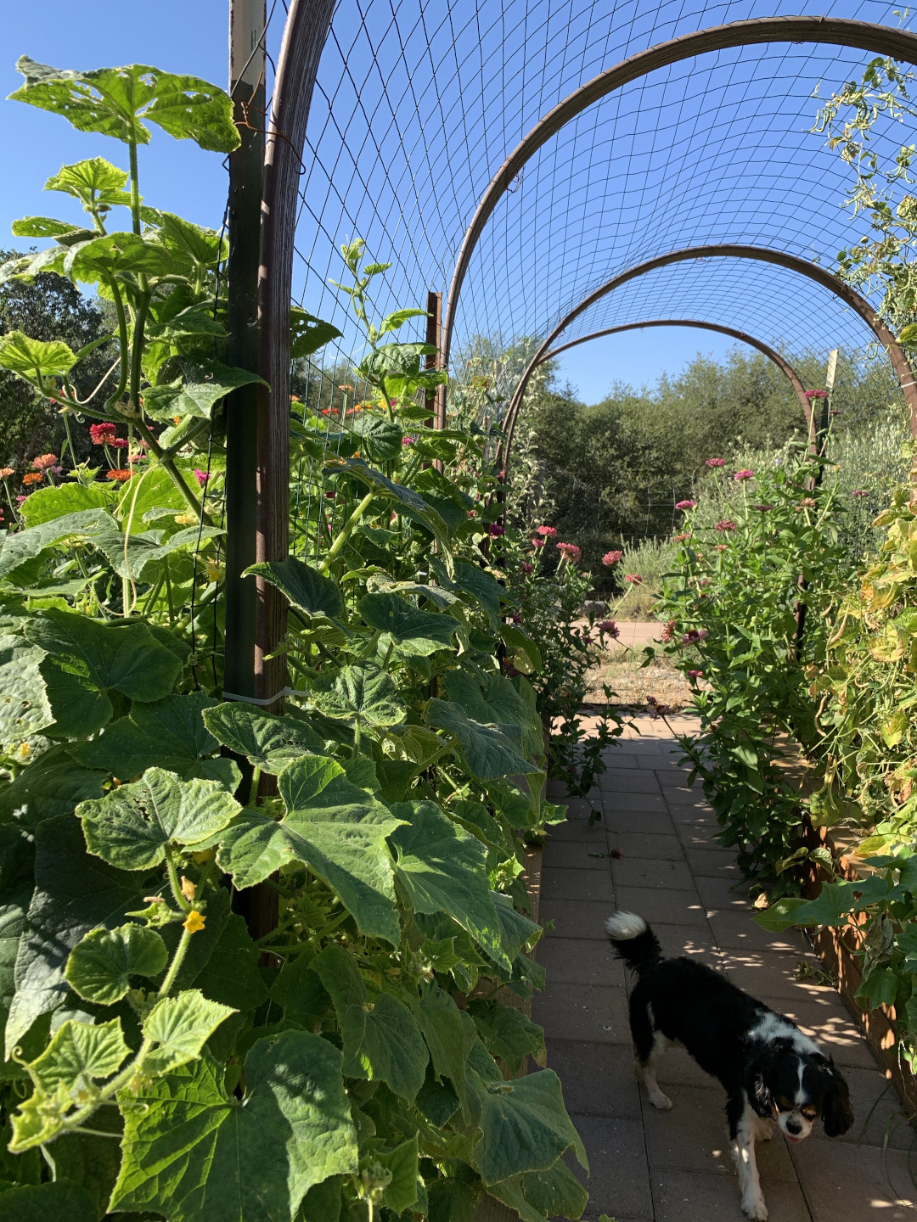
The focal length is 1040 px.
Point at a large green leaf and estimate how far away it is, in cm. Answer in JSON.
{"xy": [63, 916], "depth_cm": 94.3}
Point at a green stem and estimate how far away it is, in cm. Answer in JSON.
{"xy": [135, 188], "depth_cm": 111.5}
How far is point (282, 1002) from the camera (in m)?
1.015
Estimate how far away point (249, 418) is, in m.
1.206
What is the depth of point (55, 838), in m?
0.958
